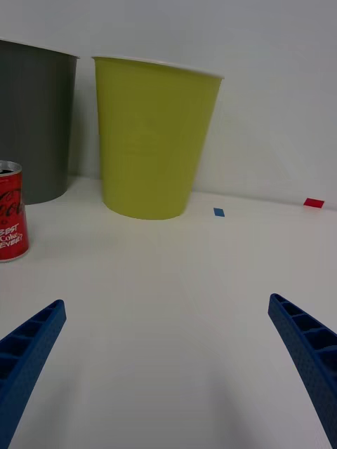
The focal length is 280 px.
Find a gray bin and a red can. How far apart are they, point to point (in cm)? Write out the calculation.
Gray bin: at (34, 120), depth: about 39.6 cm
Red can: at (12, 211), depth: about 29.1 cm
Offset in the image plane: about 14.1 cm
Depth offset = 39.6 - 29.1 = 10.5 cm
Total distance = sqrt(offset in the image plane^2 + depth offset^2) = sqrt(14.1^2 + 10.5^2) = 17.6 cm
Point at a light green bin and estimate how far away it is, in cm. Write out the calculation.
Pixel: (152, 137)
Edges: (136, 218), (158, 63)
Size in the image = sqrt((158 - 136)^2 + (218 - 63)^2) = 157 px
Actual size: about 22.8 cm
Depth = focal length * actual size / size in the image = 280 * 22.8 / 157 = 40.7 cm
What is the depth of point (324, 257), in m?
0.434
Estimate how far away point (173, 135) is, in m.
0.396
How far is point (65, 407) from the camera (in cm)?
18.7
